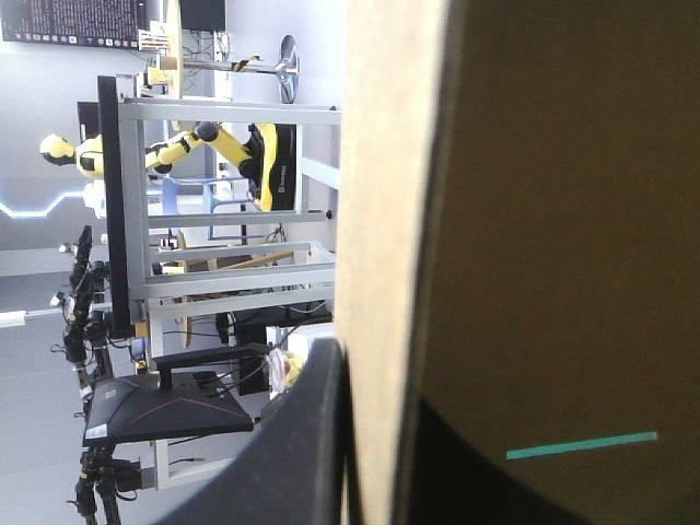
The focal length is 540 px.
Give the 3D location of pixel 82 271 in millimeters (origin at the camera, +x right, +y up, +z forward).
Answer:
(-900, -124, 1866)

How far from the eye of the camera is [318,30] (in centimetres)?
310.0

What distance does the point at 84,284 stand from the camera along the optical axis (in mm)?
1830

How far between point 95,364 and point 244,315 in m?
0.58

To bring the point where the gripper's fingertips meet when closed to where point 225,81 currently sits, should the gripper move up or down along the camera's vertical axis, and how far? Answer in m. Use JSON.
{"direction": "up", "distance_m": 1.344}

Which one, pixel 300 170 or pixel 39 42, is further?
pixel 39 42

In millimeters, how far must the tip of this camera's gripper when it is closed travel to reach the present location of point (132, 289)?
1771

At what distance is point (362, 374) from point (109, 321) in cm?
193.9

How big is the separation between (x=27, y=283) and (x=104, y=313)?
3.02 meters

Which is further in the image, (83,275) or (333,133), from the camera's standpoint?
(333,133)

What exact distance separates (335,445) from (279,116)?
210.1 cm

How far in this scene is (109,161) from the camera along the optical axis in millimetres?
1649

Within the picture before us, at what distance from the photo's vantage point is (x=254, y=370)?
1773 mm

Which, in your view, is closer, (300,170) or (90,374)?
(90,374)

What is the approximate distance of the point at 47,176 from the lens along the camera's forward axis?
173.04 inches

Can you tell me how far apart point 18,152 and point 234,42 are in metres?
1.95

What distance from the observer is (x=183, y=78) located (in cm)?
333.1

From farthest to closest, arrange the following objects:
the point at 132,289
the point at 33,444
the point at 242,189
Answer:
the point at 242,189
the point at 33,444
the point at 132,289

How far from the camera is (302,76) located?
132.12 inches

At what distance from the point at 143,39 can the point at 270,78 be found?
849 mm

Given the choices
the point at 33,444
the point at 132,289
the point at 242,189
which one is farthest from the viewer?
the point at 242,189

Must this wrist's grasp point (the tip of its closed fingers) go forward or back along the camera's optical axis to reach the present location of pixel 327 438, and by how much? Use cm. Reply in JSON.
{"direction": "back", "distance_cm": 4.2}

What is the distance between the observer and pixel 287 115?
2.12m

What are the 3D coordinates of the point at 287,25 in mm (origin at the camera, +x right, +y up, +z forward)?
(-381, 1370, 3543)

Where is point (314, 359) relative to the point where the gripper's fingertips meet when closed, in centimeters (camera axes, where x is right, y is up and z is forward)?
(-0.8, 0.8, -1.6)

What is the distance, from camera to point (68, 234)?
177.43 inches

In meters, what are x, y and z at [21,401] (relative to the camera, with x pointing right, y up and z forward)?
(-1.856, -0.955, 3.131)
